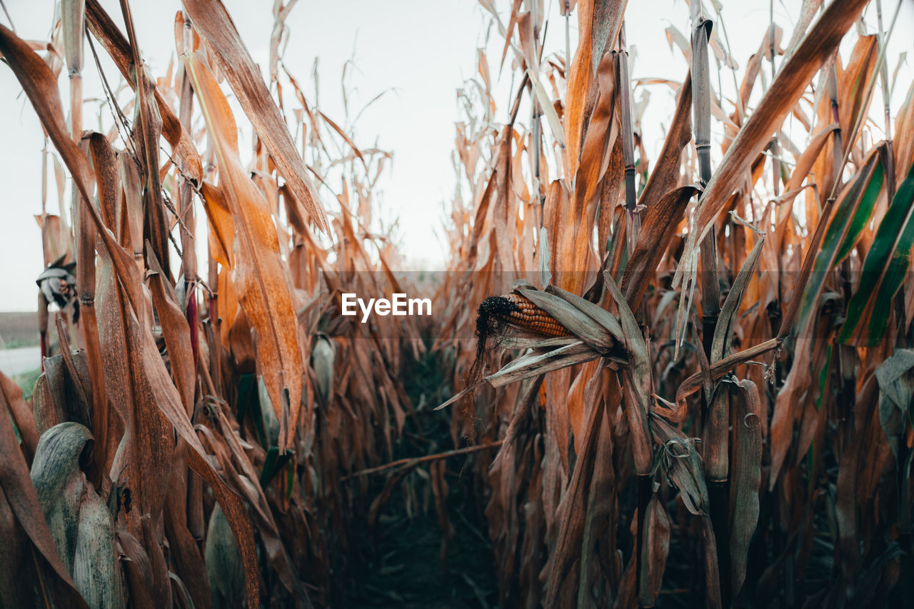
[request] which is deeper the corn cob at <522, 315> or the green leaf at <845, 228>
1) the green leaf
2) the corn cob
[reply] 1) the green leaf
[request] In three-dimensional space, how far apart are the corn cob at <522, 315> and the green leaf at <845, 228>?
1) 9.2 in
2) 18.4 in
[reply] 2) 18.4 in
